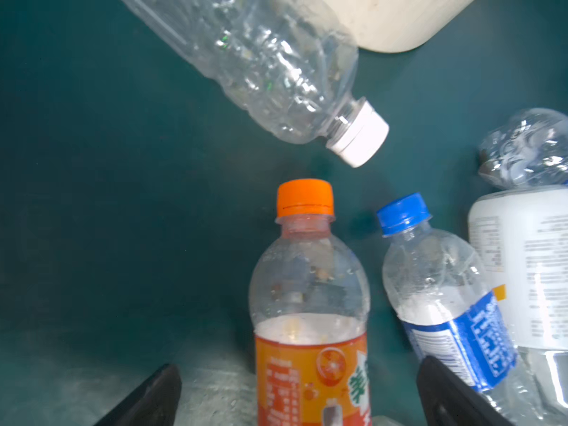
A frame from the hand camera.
- please estimate depth for pixel (x=192, y=349)
(Unit: centimeters) Roughly is fine. Leave out the unit.
= 13
- Which object lies further away from the lens, pixel (x=207, y=350) or pixel (x=271, y=37)?
= pixel (x=207, y=350)
- Relative to the camera, is pixel (x=469, y=214) nearer than pixel (x=52, y=167)?
= No
- What depth would a depth sensor at the camera report for pixel (x=444, y=225), in centimeters? Roughly is fine. Leave out the unit.
= 19
- If I'm looking through this camera, how far away is pixel (x=433, y=301), in centimeters? Roughly is fine. Leave out the unit.
= 13
